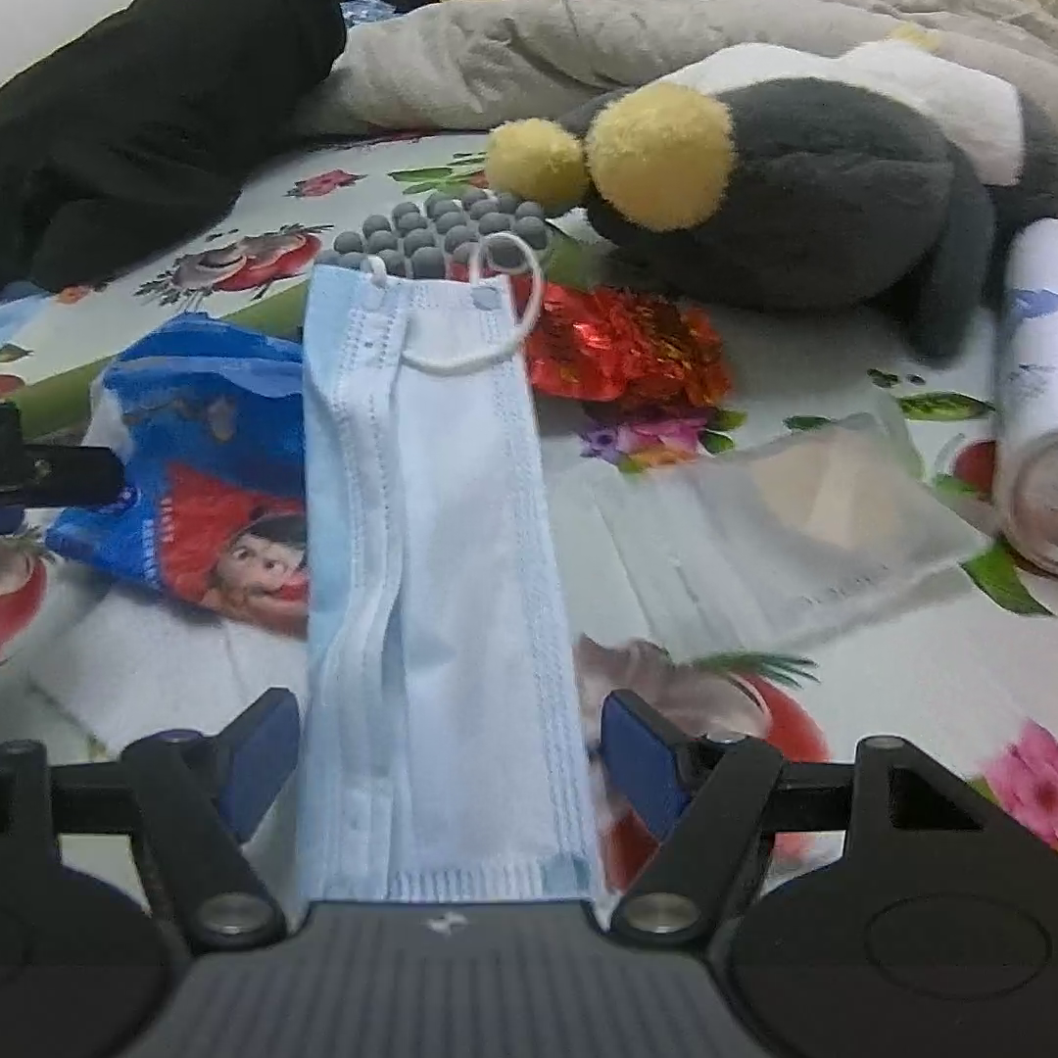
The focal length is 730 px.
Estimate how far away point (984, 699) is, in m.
0.15
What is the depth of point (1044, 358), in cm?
17.9
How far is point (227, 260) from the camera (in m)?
0.41
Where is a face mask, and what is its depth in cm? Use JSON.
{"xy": [441, 774], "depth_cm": 15.7}
